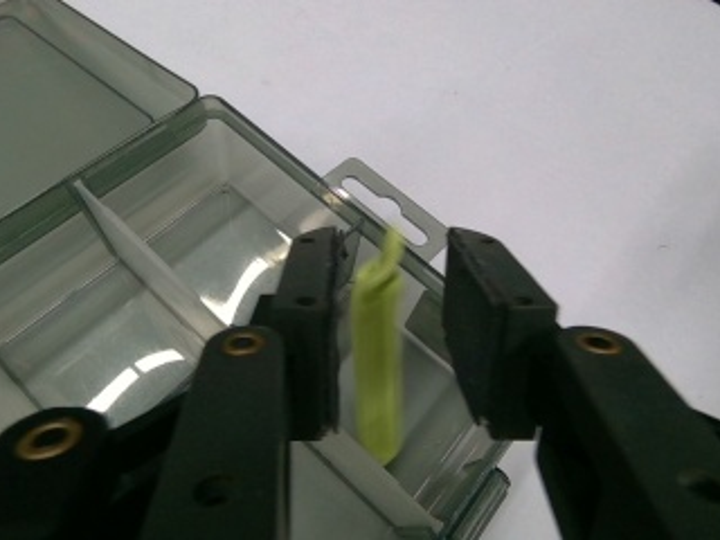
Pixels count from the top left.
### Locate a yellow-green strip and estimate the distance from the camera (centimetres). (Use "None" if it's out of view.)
379,361, 11.6 cm

